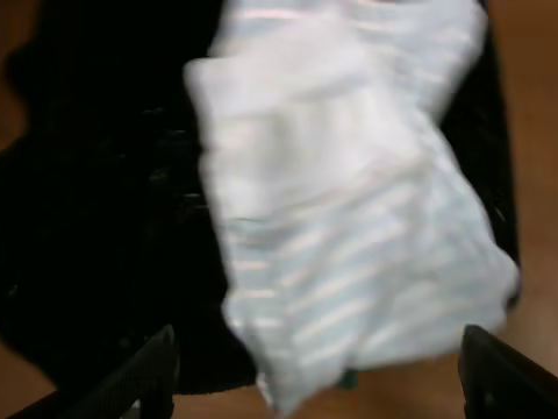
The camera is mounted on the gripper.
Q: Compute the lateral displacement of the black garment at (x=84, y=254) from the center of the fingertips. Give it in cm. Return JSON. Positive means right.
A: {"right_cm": -10.0}
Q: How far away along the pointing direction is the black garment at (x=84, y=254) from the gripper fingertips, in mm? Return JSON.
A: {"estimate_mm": 64}
